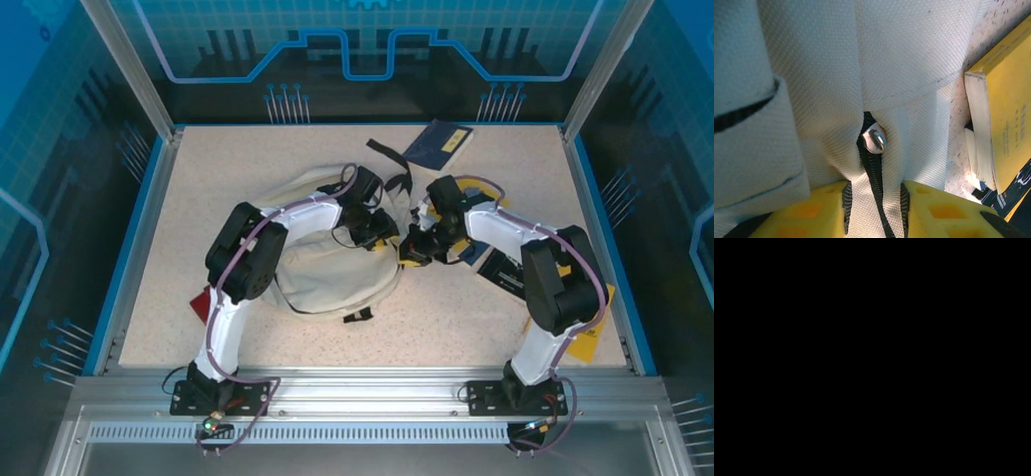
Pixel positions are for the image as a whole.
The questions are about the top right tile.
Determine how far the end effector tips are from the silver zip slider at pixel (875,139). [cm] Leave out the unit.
2.8
